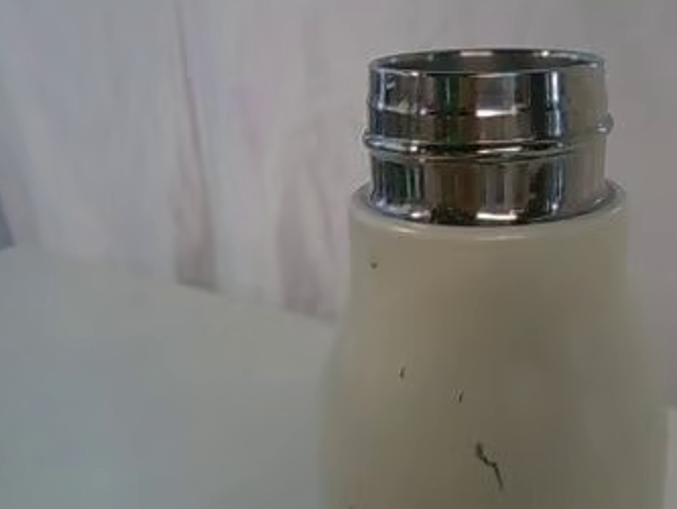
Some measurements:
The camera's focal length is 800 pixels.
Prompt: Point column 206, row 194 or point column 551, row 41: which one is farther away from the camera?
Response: point column 206, row 194

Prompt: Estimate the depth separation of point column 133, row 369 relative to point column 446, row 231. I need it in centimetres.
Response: 43.9 centimetres

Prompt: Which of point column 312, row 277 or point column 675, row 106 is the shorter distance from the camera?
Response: point column 675, row 106

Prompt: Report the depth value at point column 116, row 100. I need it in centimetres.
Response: 78.2 centimetres

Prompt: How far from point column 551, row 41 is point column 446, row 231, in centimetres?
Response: 41.5 centimetres

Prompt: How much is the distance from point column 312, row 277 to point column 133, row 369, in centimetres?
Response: 18.5 centimetres

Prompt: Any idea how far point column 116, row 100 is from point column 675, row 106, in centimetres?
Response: 51.8 centimetres

